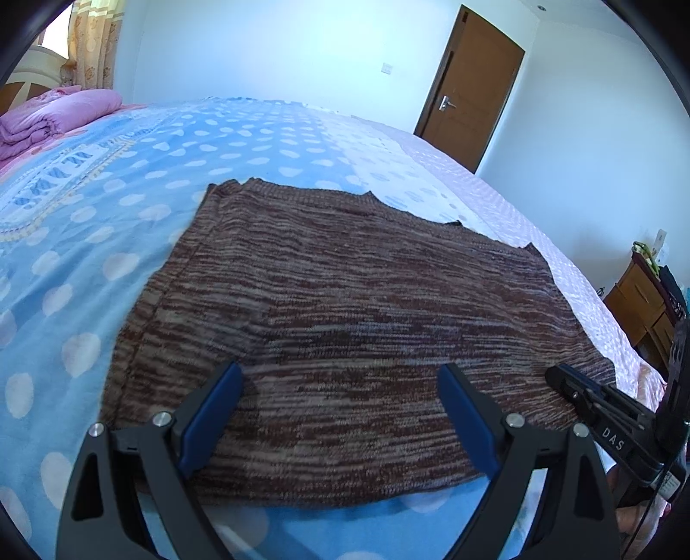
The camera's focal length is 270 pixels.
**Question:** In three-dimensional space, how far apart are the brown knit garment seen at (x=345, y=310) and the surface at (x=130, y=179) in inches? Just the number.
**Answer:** 11.9

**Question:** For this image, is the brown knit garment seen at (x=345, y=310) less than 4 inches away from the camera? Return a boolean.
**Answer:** False

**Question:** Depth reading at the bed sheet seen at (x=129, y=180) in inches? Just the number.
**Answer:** 8.6

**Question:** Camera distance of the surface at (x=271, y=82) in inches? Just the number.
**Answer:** 57.8

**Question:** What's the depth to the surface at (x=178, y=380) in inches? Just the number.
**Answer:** 3.9

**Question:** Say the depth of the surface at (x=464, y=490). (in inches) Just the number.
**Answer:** 3.5

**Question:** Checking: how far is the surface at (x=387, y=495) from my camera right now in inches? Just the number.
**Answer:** 3.0

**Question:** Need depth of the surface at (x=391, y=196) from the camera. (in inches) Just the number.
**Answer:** 12.8

